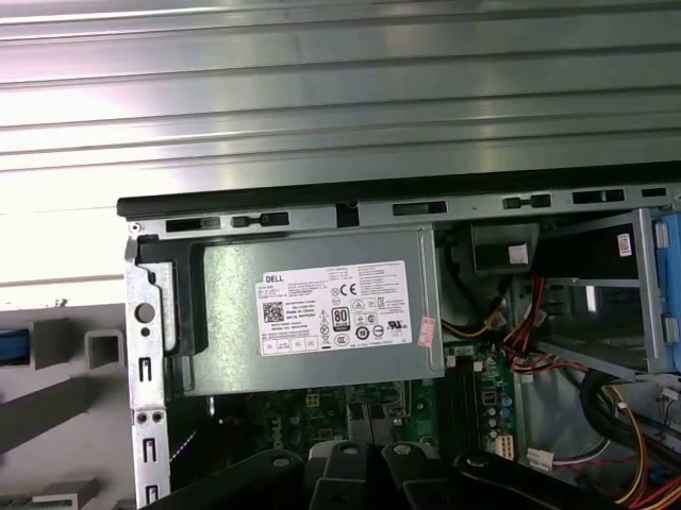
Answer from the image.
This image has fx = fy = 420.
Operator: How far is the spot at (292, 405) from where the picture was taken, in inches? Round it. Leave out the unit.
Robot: 14
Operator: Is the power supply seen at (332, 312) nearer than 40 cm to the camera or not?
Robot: yes
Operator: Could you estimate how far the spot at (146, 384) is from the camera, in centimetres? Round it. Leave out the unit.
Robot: 20
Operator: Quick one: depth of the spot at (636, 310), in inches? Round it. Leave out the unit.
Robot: 14
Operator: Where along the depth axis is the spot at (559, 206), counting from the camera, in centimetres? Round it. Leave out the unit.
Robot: 21
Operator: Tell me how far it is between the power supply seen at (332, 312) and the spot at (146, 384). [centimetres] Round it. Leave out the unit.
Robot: 10
